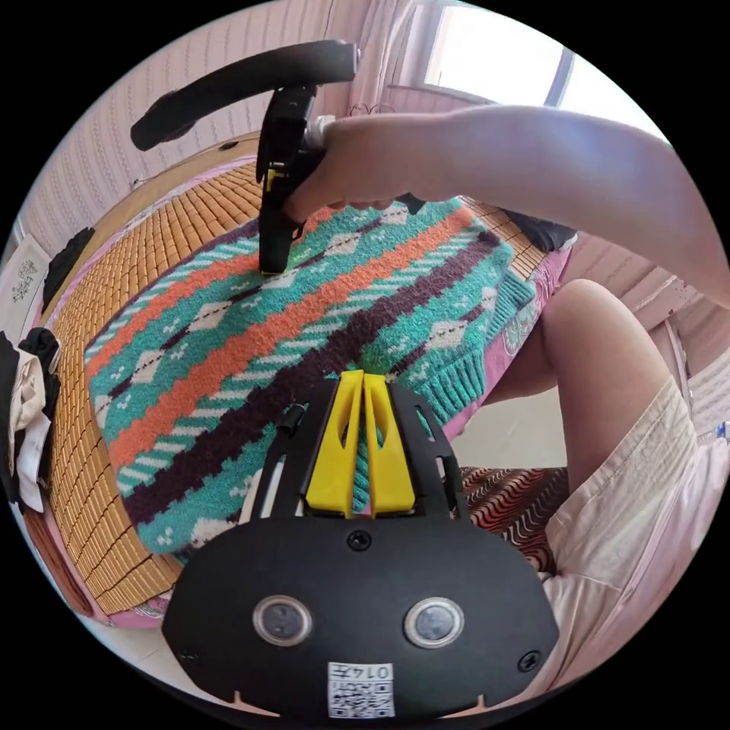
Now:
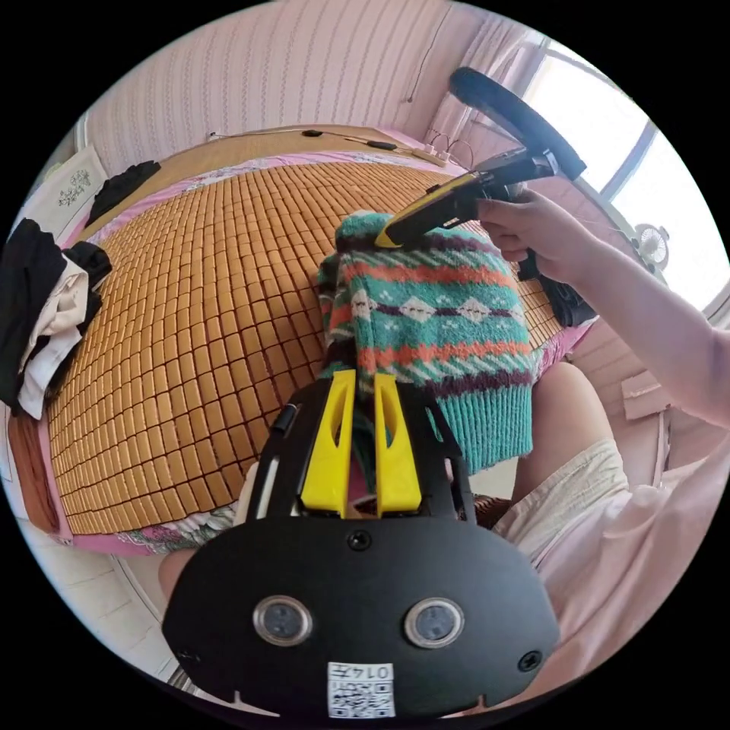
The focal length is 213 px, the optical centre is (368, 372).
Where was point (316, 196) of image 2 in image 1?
[233, 197]
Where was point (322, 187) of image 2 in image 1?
[238, 187]
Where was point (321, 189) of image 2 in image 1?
[237, 190]
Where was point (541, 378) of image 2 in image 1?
[542, 314]
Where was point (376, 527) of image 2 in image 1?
on the gripper
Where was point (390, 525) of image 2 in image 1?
on the gripper
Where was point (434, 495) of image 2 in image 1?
on the gripper
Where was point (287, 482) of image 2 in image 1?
on the gripper
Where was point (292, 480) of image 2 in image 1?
on the gripper
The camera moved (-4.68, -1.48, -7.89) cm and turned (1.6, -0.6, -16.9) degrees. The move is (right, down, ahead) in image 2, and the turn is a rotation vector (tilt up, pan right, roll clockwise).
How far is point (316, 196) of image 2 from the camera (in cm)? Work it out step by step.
In image 1: (233, 197)
Lens distortion: too large to triangulate
Depth by eye ≈ 43.1 cm
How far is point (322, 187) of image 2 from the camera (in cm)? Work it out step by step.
In image 1: (238, 187)
Lens distortion: too large to triangulate
Depth by eye ≈ 45.4 cm
